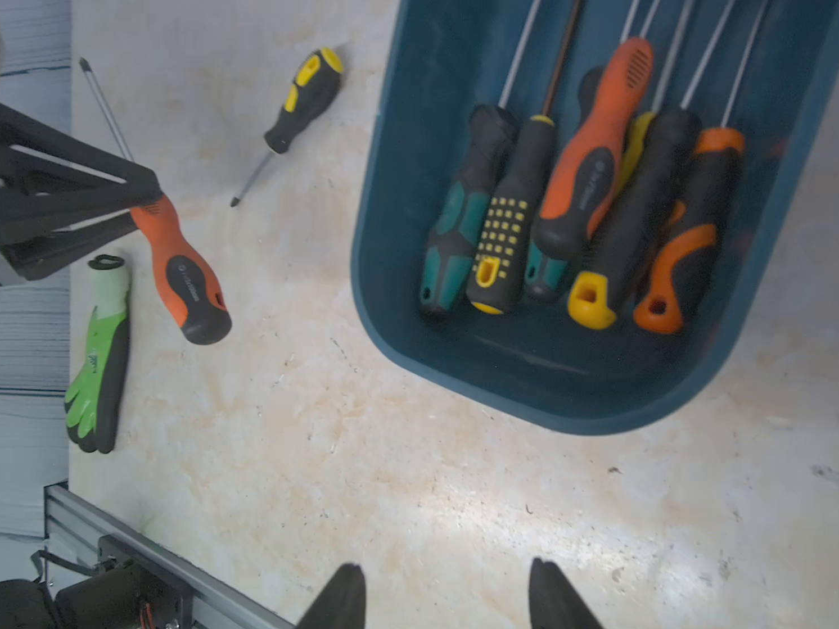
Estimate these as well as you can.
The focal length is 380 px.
> What's the fingertip-to-target distance if the target is the orange-and-black screwdriver @ [667, 306], in metres?
0.130
> Would the tool's pointing direction hit within 0.04m of the dark teal storage box @ [581, 380]?
No
> What's the lateral misalignment of the black-and-yellow screwdriver @ [315, 87] relative to the jaws, in metres? Positive means right.
-0.096
> Tell the distance of the fingers tips to the orange-handled screwdriver @ [187, 284]. Measure in metres.
0.209
> Quick check: fingertips to the black-and-yellow screwdriver @ [315, 87], along the approach axis, how far, in metres?
0.250
